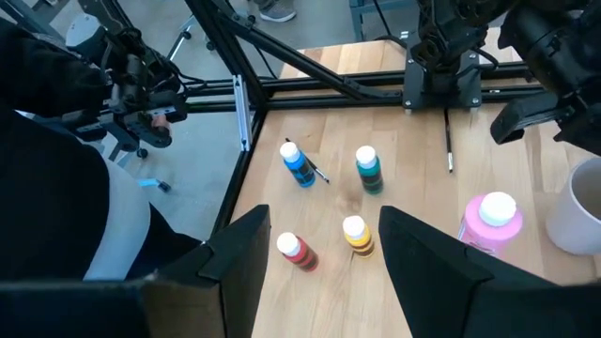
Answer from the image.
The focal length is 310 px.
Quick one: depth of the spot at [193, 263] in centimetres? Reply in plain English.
Somewhere near 6.5 centimetres.
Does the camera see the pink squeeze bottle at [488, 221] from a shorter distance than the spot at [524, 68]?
yep
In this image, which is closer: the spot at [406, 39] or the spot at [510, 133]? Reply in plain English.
Going with the spot at [510, 133].
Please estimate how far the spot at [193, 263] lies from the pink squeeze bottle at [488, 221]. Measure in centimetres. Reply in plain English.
Just about 30.5 centimetres.
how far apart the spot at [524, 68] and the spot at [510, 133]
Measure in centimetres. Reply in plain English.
Around 31.4 centimetres.
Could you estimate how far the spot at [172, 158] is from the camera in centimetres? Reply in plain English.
About 194.5 centimetres from the camera.
